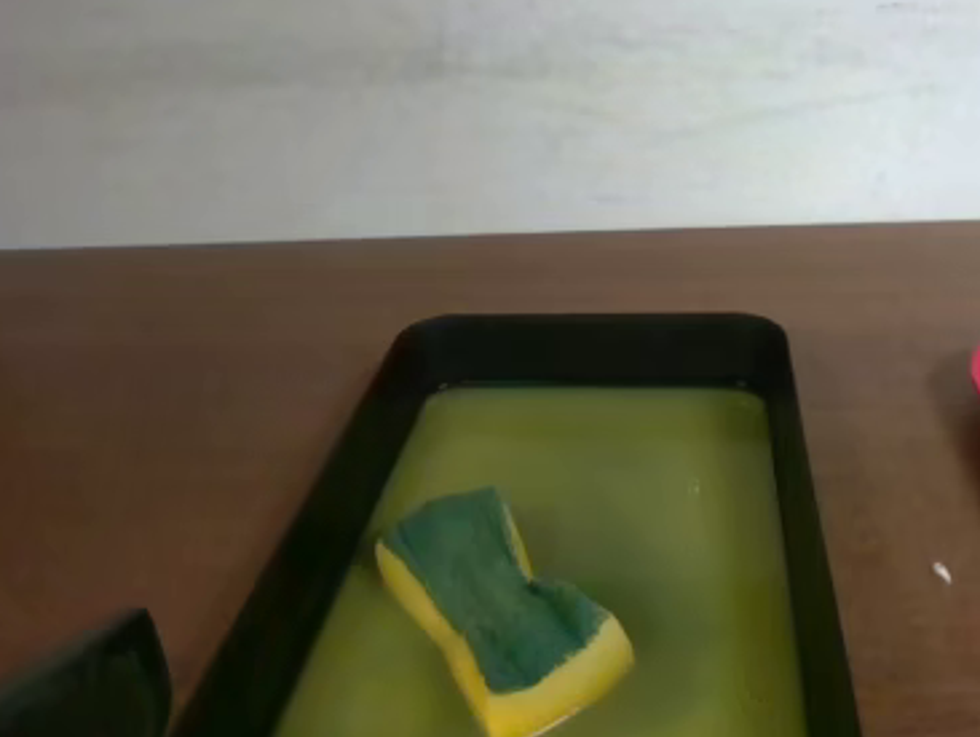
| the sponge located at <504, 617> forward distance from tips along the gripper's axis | 14.8 cm. |
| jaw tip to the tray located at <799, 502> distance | 26.3 cm. |
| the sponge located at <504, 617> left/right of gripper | Left. |
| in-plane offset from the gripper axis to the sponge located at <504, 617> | 3.1 cm left, 13.7 cm down. |
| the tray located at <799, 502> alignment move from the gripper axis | 7.9 cm right, 13.6 cm down. |
